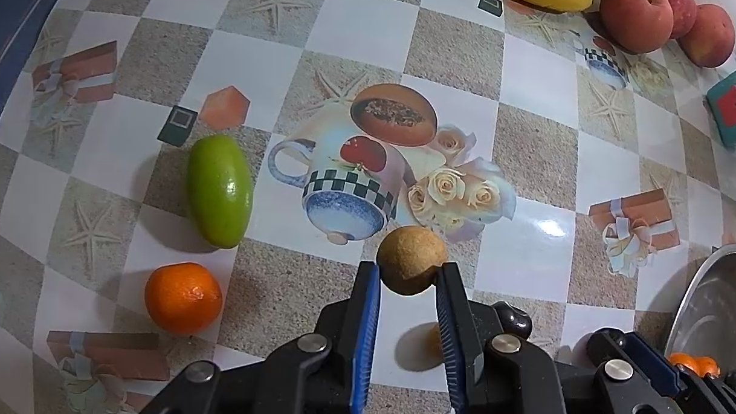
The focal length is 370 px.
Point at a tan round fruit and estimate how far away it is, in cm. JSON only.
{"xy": [412, 255], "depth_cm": 12.3}
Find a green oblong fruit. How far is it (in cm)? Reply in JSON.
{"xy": [217, 173], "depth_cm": 15.7}
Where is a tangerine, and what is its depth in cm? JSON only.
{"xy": [184, 296], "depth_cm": 13.7}
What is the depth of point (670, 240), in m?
0.238
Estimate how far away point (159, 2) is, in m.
0.207
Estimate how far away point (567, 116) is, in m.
0.247
